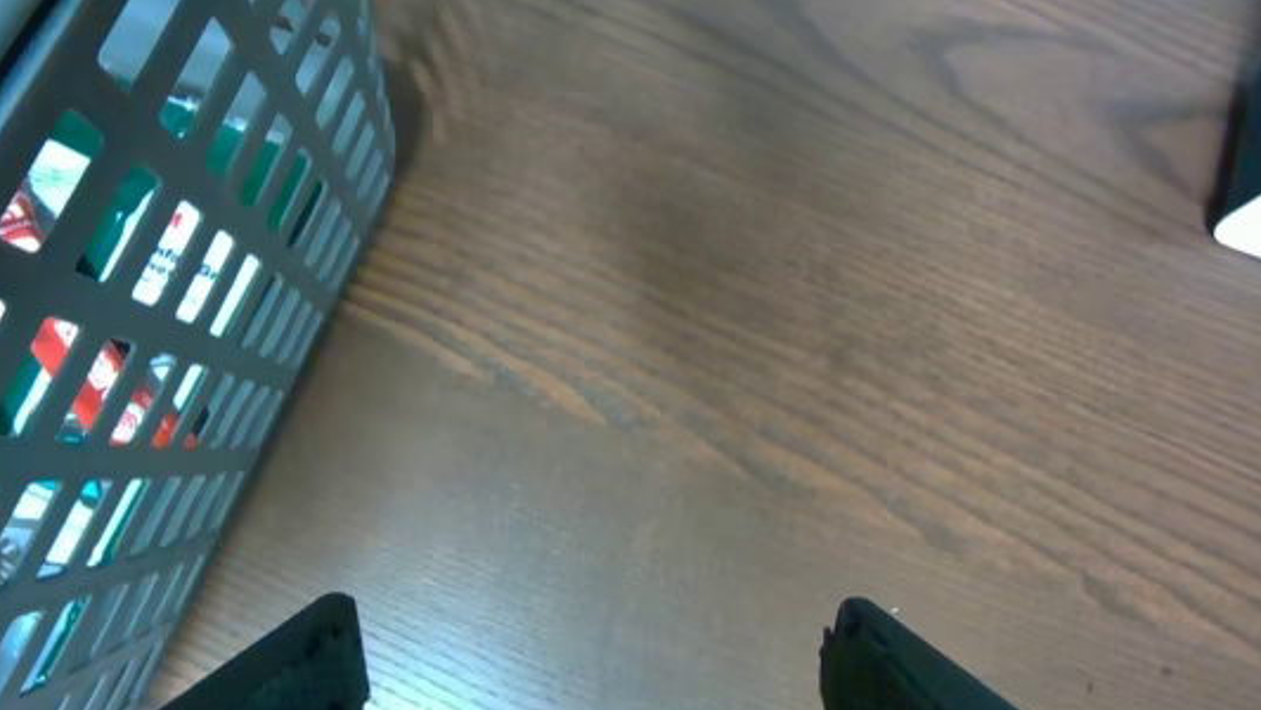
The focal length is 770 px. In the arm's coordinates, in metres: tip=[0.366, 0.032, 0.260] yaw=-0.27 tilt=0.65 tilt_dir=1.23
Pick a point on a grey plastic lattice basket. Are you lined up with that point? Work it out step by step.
Grey plastic lattice basket: pixel (41, 510)
Going straight down, the gripper lands at: (556, 547)
Error right in the picture ≈ -0.127 m
Error up in the picture ≈ 0.015 m
Picture right, in the arm's axes = (cos(yaw), sin(yaw)) = (cos(-0.27), sin(-0.27)) = (0.964, -0.267)
Picture up, in the arm's axes = (-sin(yaw), cos(yaw)) = (0.267, 0.964)
Move = error right · picture right + error up · picture up = -0.127 · (0.964, -0.267) + 0.015 · (0.267, 0.964) = (-0.118, 0.048) m
Goal = tip + move = (0.366, 0.032) + (-0.118, 0.048) = (0.248, 0.080) m
Distance to move = √((-0.118)² + 0.048²) = 0.127 m
Lined up (within 0.02 m)? 0.127 ≥ 0.02, so no
